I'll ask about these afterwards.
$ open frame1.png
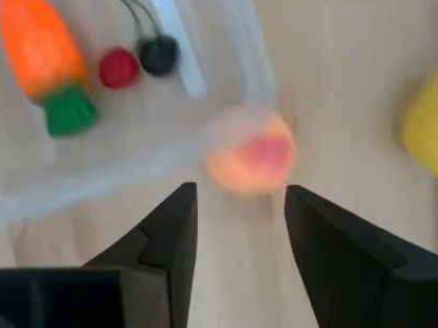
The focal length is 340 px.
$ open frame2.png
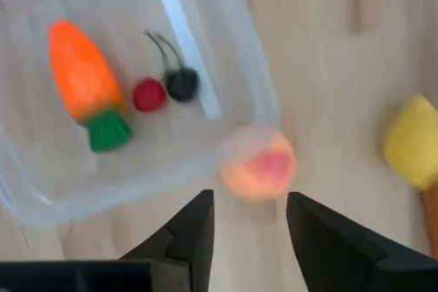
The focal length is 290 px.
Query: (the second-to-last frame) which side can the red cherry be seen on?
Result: Left
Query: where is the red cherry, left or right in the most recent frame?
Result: Left
